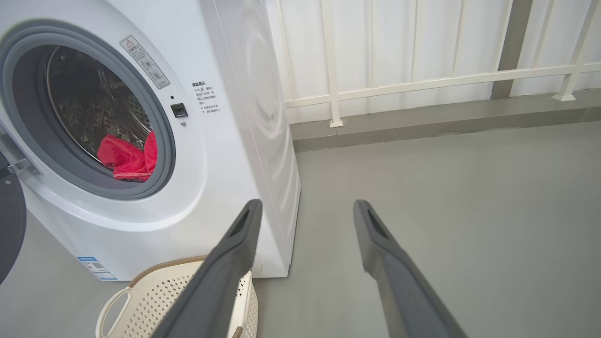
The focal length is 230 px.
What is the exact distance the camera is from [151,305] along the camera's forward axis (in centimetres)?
56.6

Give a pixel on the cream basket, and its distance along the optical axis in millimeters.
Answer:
(155, 300), 577 millimeters

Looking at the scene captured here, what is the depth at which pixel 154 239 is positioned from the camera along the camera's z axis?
1.858ft

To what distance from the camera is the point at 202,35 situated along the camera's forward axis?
0.31m

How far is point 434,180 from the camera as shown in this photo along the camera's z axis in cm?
90.4

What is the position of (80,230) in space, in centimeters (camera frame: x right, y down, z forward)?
(-56.4, 10.6, 57.4)

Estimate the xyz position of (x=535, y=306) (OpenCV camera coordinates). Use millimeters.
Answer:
(508, 256, 473)

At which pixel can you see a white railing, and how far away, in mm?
(422, 84), 1225 mm

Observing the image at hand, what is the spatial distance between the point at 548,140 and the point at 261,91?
130.5cm

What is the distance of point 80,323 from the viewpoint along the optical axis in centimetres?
63.2

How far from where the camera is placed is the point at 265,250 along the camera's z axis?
0.56 meters

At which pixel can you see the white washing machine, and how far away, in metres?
[225,155], 0.418 metres

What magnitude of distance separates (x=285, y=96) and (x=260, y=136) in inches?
37.76

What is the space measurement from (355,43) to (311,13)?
270 millimetres

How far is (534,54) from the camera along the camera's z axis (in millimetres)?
1101

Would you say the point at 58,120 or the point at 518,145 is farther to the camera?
the point at 518,145

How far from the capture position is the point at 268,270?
0.61 meters

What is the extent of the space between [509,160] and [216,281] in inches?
48.83

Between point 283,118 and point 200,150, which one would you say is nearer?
point 200,150

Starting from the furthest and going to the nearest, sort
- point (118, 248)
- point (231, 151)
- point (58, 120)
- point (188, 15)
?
point (118, 248) → point (58, 120) → point (231, 151) → point (188, 15)
